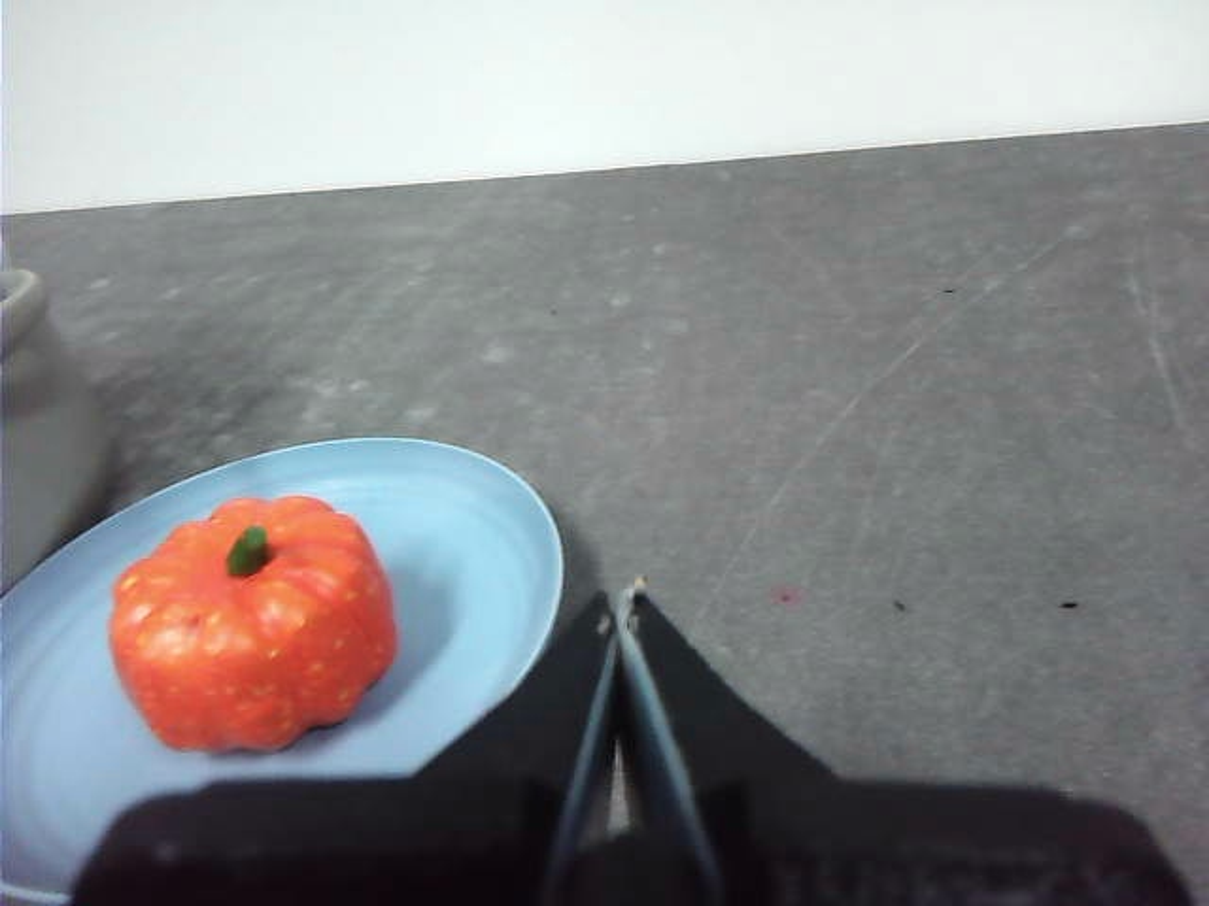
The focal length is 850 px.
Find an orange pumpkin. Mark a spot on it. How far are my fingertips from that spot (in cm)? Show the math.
Where the fingertips would meet: at (618, 614), depth ≈ 13.4 cm
Orange pumpkin: at (254, 627), depth ≈ 23.7 cm
Ahead = object depth - fingertip depth = 23.7 - 13.4 = 10.3 cm
Right of the fingertips ≈ -10.1 cm
Down from the fingertips ≈ 2.3 cm
Straight-line distance = √(ahead² + right² + down²) = √(10.3² + (-10.1)² + 2.3²) = 14.6 cm
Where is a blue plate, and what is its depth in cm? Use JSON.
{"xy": [463, 536], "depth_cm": 33.5}
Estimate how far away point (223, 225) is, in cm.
73.4
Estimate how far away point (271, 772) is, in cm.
25.9
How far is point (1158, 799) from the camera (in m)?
0.222
